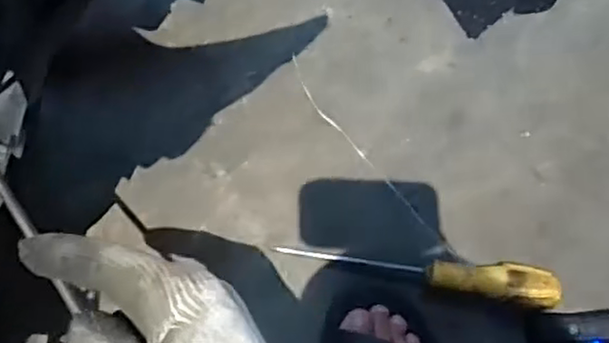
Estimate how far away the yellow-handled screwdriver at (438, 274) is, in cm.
54.4
